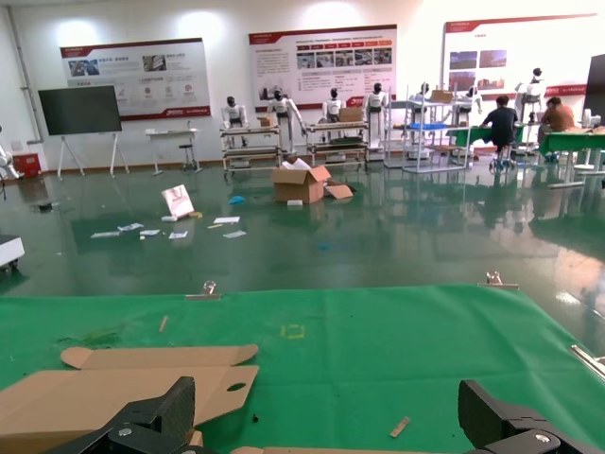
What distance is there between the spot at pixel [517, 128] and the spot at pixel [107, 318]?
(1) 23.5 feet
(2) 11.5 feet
1
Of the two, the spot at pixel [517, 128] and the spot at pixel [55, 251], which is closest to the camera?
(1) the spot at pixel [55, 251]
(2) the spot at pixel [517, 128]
1
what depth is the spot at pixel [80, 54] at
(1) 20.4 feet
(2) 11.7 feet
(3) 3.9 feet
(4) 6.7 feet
1
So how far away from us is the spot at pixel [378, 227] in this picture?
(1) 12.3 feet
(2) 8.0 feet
1
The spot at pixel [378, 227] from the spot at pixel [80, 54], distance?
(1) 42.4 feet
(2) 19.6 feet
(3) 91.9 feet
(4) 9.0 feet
2
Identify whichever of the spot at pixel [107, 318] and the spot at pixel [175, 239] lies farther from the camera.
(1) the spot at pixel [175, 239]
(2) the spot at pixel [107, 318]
1
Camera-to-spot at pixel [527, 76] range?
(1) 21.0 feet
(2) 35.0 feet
1
